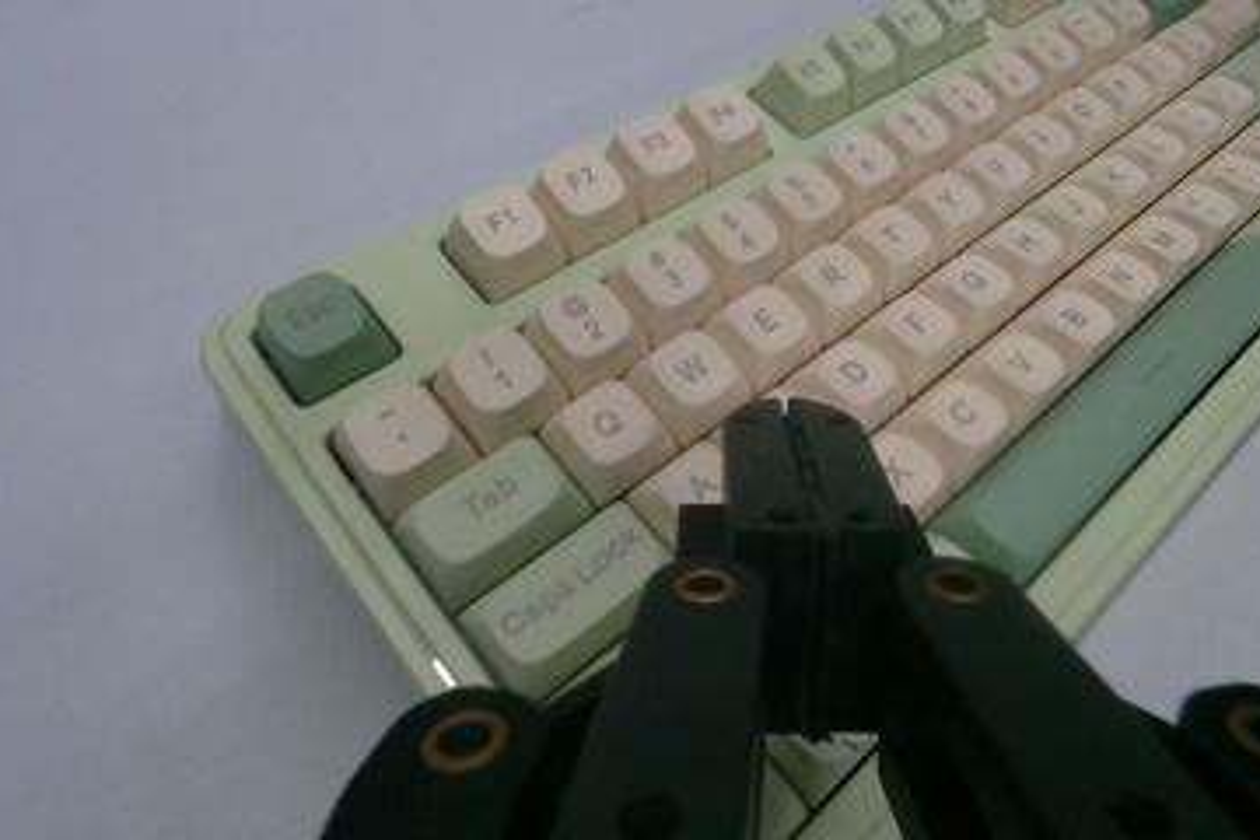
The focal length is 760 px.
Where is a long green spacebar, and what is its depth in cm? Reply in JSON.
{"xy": [1020, 509], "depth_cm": 13.1}
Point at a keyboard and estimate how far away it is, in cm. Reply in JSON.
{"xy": [1016, 225], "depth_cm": 16.8}
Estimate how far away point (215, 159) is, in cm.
20.2
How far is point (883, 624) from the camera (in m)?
0.073
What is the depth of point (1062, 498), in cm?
13.4
